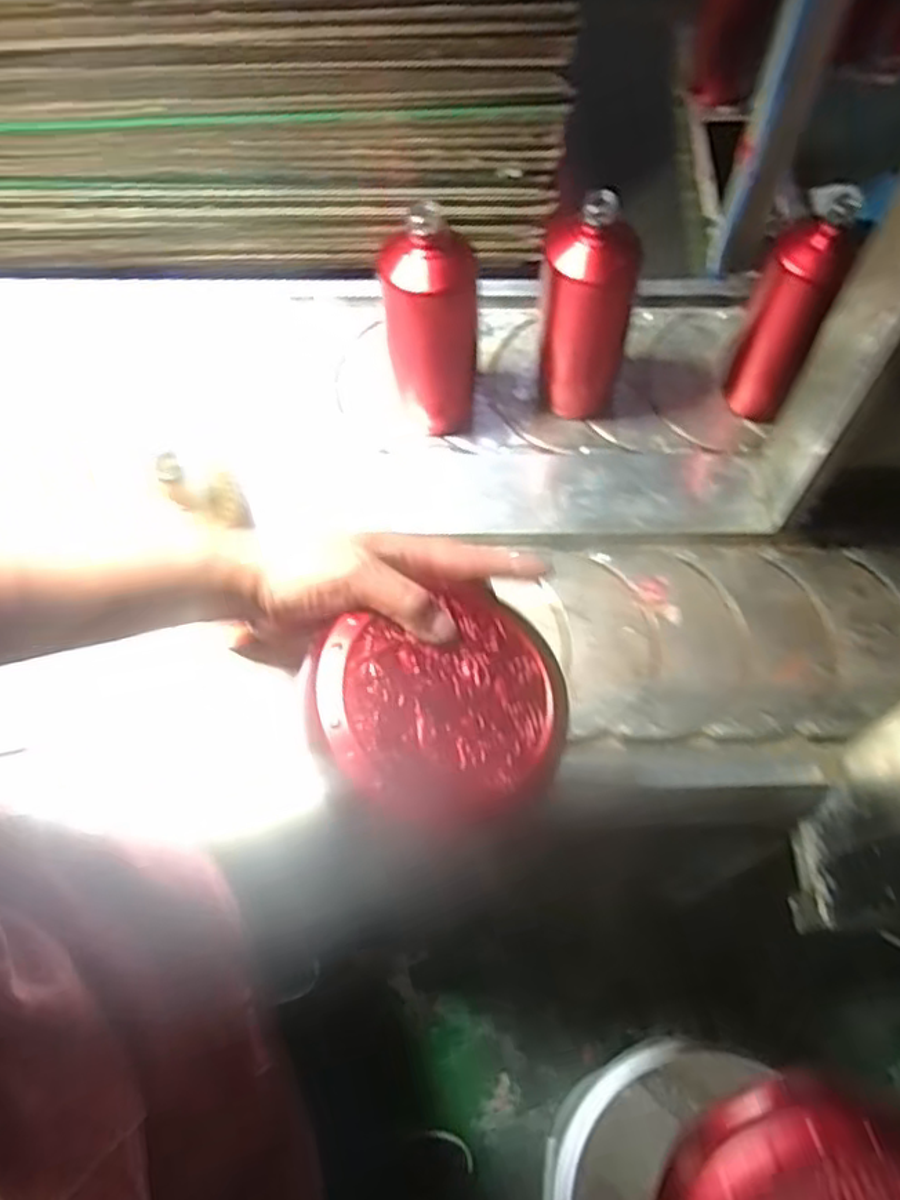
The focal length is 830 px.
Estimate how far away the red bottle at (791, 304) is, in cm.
72.2
